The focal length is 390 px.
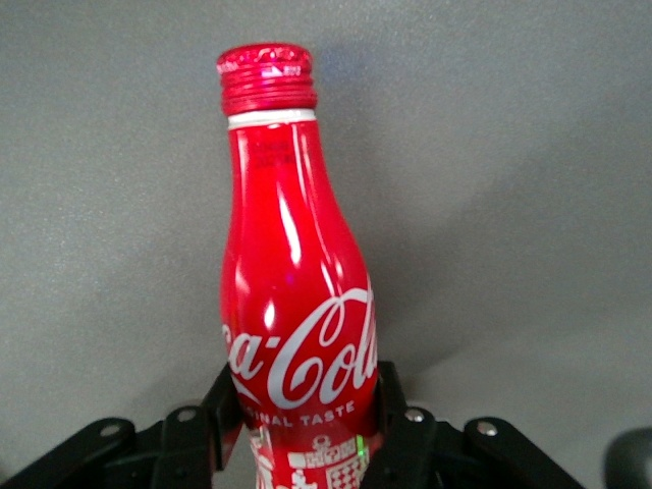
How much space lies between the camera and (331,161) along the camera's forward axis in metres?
0.136

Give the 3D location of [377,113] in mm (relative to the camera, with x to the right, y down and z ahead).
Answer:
(16, -44, 132)

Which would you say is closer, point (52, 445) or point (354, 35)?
point (354, 35)

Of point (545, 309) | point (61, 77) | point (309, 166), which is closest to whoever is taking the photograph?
point (309, 166)

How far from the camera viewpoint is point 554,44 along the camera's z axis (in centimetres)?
12.7

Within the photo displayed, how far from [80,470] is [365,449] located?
0.258 ft

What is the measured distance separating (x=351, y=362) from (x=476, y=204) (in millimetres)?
71

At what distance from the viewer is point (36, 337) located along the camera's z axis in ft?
0.506

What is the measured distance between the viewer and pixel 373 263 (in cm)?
14.7

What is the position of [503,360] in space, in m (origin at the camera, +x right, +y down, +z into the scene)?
(0.071, 0.047, 0.159)

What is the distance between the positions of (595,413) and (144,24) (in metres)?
0.227

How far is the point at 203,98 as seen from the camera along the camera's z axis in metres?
0.130

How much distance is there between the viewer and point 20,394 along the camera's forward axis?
0.161 metres

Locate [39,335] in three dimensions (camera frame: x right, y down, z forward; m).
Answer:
(-0.115, 0.036, 0.154)

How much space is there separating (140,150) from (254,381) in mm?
87

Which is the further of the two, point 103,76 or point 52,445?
point 52,445

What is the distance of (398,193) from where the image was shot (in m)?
0.139

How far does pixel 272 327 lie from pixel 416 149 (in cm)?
7.7

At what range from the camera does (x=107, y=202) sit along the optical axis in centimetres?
13.9

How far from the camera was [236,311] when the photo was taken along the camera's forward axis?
10.9cm

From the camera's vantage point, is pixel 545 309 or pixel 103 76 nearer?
pixel 103 76

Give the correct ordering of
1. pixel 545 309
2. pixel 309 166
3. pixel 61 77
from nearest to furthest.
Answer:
pixel 309 166 < pixel 61 77 < pixel 545 309

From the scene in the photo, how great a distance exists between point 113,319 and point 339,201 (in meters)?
0.100
